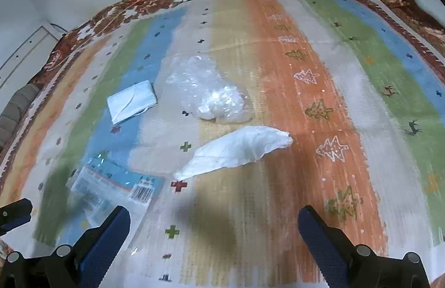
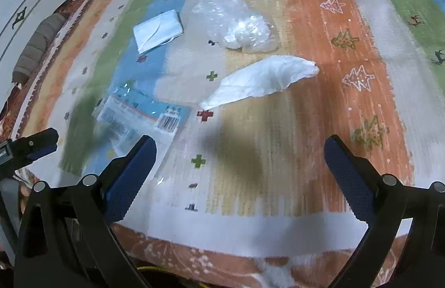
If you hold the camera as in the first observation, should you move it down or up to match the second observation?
down

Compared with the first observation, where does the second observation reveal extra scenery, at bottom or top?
bottom

